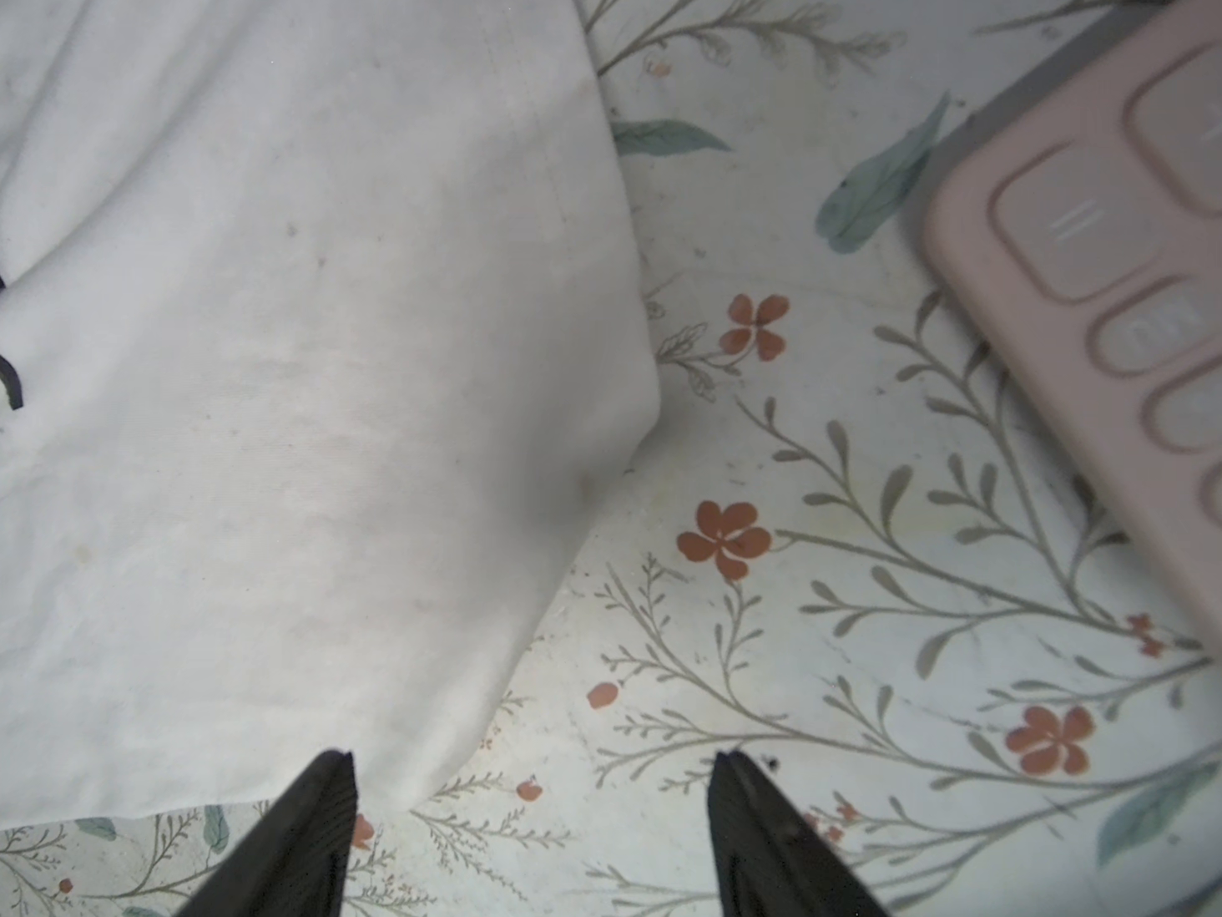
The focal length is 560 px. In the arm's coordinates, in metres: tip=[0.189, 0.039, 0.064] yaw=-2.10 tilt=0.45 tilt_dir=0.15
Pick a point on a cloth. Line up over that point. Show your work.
Cloth: pixel (192, 573)
Spot straight below the gripper: (591, 642)
Gap right in the image ≈ -0.129 m
Gap up in the image ≈ 0.006 m
Image right, in the arm's axes = (cos(yaw), sin(yaw)) = (cos(-2.10), sin(-2.10)) = (-0.505, -0.863)
Image up, in the arm's axes = (-sin(yaw), cos(yaw)) = (0.863, -0.505)
Move = gap right × image right + gap up × image up = -0.129 × (-0.505, -0.863) + 0.006 × (0.863, -0.505) = (0.070, 0.108) m
New position = tip + move = (0.189, 0.039) + (0.070, 0.108) = (0.259, 0.147) m
Length of the move = √(0.070² + 0.108²) = 0.129 m
Lined up before the move (within 0.02 m)? 0.129 ≥ 0.02, so no
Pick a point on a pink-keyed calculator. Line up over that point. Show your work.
Pink-keyed calculator: pixel (1143, 235)
Spot straight below the gripper: (591, 642)
Gap right in the image ≈ 0.095 m
Gap up in the image ≈ 0.085 m
Image right, in the arm's axes = (cos(yaw), sin(yaw)) = (cos(-2.10), sin(-2.10)) = (-0.505, -0.863)
Image up, in the arm's axes = (-sin(yaw), cos(yaw)) = (0.863, -0.505)
Move = gap right × image right + gap up × image up = 0.095 × (-0.505, -0.863) + 0.085 × (0.863, -0.505) = (0.025, -0.125) m
New position = tip + move = (0.189, 0.039) + (0.025, -0.125) = (0.214, -0.086) m
Length of the move = √(0.025² + (-0.125)²) = 0.127 m
Lined up before the move (within 0.02 m)? 0.127 ≥ 0.02, so no
